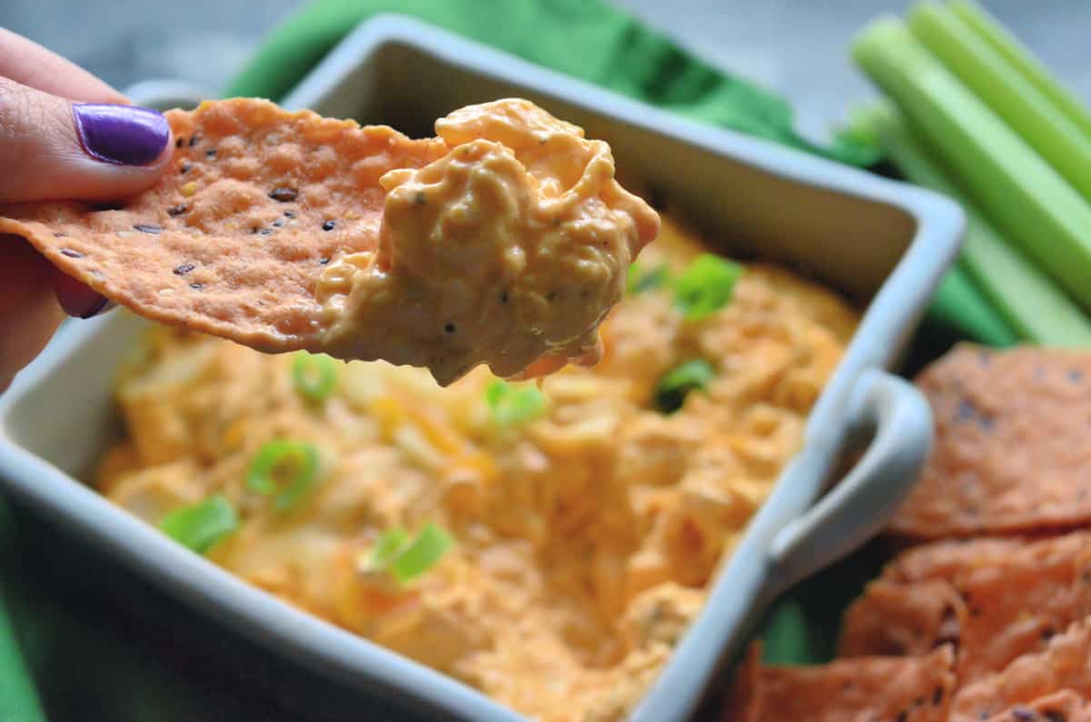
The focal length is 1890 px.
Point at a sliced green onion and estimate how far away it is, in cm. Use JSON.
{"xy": [201, 523], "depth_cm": 30.9}
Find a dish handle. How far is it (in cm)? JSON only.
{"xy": [860, 482], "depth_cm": 29.0}
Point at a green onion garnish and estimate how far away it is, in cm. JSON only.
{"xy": [410, 552], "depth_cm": 30.4}
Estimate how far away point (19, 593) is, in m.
0.309
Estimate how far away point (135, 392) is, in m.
0.325
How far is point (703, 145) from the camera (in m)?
0.345
